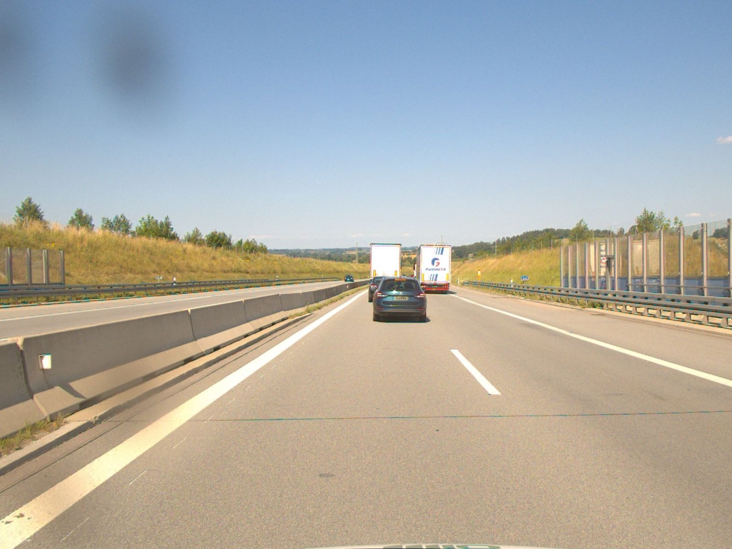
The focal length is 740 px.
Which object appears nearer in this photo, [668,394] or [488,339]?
[668,394]

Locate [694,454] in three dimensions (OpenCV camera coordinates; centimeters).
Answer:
(287, 150, 633)

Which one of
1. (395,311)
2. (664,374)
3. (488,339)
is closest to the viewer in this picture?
(664,374)

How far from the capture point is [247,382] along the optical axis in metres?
10.4

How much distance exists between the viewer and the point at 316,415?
8033mm

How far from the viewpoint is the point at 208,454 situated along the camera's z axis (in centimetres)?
635

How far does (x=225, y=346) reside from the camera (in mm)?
14777

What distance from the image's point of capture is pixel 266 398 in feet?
30.2

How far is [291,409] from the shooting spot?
8379 millimetres

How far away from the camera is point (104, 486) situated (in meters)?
5.39

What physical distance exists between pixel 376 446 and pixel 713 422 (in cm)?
377

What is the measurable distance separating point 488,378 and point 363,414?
11.2 feet

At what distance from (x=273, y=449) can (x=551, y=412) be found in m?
3.44

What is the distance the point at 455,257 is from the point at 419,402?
51.9m

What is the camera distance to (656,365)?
12794 millimetres

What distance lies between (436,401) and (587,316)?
2001 cm

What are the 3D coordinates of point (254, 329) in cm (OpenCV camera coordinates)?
(-271, 128, 1808)

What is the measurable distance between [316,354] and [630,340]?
8.07 metres

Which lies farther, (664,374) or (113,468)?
(664,374)

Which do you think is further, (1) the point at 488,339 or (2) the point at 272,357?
(1) the point at 488,339

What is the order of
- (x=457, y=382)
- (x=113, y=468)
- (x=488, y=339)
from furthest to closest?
(x=488, y=339) → (x=457, y=382) → (x=113, y=468)

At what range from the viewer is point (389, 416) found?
8.02 metres

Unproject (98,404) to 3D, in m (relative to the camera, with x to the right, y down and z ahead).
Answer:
(-2.96, 1.37, 8.37)
